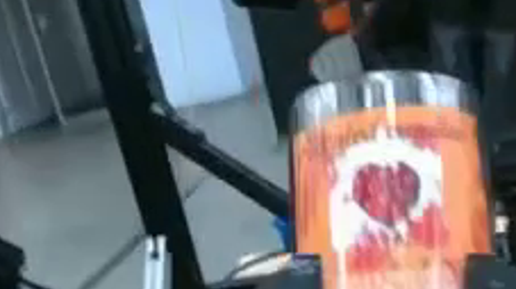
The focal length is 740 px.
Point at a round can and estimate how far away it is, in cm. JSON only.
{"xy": [392, 205], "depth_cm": 24.3}
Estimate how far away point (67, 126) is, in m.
5.376
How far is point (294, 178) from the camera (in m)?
0.265
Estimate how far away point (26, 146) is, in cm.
540.2
